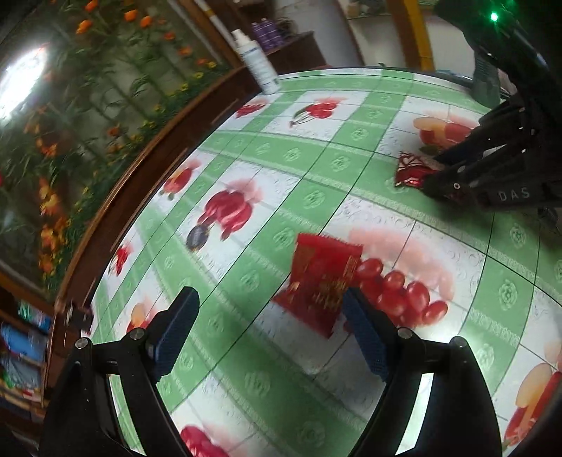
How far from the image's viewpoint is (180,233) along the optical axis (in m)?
0.290

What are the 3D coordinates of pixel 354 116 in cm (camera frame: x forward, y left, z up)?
(24.6, -11.2, 15.3)

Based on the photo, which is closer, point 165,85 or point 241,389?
point 241,389

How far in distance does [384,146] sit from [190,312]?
0.231 m

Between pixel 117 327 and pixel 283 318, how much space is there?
291mm

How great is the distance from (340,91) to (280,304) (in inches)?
13.52

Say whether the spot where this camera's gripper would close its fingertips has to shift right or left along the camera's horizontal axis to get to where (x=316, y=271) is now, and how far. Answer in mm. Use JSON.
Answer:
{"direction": "right", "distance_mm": 34}

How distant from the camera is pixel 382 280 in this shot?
0.448ft

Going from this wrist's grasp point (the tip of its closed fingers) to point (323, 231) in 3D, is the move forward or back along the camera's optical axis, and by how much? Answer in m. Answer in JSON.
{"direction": "forward", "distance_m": 0.052}

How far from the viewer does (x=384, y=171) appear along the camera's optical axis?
0.597 feet

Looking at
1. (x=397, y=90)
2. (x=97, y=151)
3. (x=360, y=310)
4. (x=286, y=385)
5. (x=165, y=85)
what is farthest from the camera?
(x=165, y=85)

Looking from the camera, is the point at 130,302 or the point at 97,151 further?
the point at 97,151

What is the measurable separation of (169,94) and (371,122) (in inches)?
44.73

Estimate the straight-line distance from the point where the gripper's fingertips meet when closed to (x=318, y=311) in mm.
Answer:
44

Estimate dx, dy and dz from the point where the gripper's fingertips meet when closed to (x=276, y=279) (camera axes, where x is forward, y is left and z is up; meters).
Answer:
(0.050, -0.005, -0.006)

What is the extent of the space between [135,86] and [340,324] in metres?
1.280

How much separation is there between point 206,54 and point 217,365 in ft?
4.640

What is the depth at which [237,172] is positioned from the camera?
298mm

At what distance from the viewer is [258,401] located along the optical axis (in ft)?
0.420

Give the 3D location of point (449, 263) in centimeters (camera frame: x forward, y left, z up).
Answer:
(11.5, -12.8, -2.3)

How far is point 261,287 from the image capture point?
0.183 meters

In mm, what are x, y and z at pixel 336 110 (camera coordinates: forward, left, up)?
(272, -97, 175)

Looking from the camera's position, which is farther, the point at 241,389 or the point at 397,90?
the point at 397,90

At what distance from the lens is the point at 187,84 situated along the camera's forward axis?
942 mm

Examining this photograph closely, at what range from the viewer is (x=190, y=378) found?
0.163 meters

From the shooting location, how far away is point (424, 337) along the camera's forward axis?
0.101 meters

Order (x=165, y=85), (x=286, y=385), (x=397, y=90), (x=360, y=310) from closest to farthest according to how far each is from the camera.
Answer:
1. (x=360, y=310)
2. (x=286, y=385)
3. (x=397, y=90)
4. (x=165, y=85)
